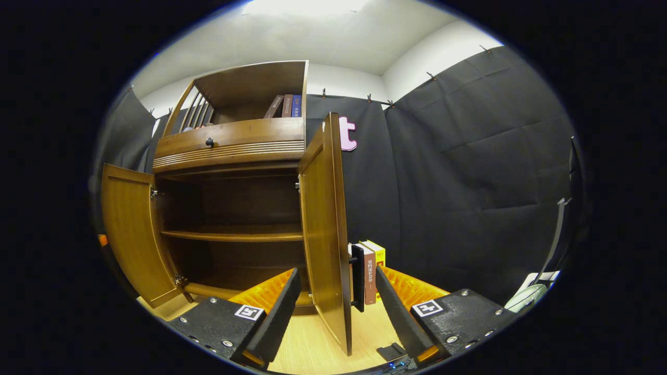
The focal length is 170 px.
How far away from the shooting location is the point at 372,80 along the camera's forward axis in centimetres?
182.8

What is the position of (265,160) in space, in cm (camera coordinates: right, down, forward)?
(-19.4, -9.7, 43.3)

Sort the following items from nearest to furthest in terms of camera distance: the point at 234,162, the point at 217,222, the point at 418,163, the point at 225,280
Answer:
1. the point at 234,162
2. the point at 225,280
3. the point at 217,222
4. the point at 418,163

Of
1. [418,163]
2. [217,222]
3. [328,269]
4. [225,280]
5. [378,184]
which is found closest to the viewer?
[328,269]

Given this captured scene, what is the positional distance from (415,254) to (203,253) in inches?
50.90

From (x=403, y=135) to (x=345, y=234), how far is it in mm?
1141

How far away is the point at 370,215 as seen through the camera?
41.92 inches

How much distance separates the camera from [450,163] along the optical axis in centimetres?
76.1

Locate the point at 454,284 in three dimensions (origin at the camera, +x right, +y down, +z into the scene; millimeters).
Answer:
(704, 619, 633)

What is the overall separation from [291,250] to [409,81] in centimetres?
223.5

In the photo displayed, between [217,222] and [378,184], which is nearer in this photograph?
[217,222]

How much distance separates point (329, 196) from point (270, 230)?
16.74 inches

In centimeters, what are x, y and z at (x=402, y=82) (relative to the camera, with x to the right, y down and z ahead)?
(84.5, -154.2, 153.5)

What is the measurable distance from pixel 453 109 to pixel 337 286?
110.4cm

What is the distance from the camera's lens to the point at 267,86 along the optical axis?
2.182 feet

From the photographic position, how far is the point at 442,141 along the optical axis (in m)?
0.795

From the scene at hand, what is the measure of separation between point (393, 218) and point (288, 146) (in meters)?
0.906

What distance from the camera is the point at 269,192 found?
781 mm

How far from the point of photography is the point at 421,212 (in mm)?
945

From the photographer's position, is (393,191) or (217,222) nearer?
(217,222)

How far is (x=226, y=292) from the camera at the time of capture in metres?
0.461

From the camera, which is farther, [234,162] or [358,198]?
[358,198]

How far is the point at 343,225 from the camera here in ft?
0.585
